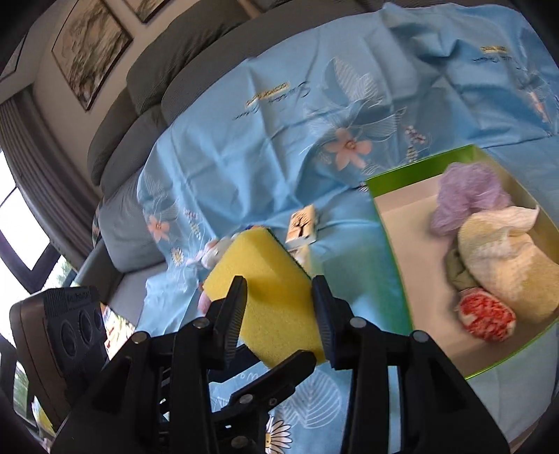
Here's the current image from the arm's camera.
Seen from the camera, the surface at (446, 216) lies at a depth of 19cm.
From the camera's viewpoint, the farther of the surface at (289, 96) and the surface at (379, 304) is the surface at (289, 96).
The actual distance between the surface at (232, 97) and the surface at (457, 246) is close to 48cm.
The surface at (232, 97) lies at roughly 39cm from the camera.
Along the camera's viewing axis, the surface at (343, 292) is 26cm out.
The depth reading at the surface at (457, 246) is 19cm.
